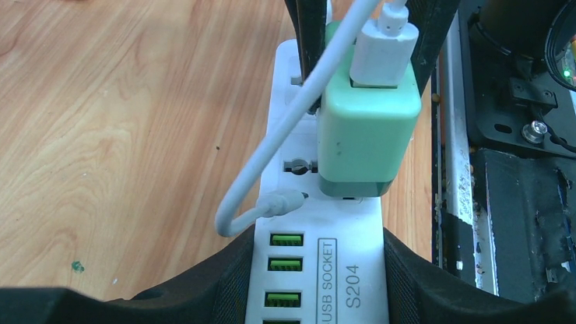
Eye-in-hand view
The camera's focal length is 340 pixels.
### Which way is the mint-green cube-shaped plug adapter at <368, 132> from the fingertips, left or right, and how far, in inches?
0.5 inches right to line up with the mint-green cube-shaped plug adapter at <368, 132>.

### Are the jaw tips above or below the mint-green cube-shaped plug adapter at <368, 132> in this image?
In the image, the jaw tips are below the mint-green cube-shaped plug adapter at <368, 132>.

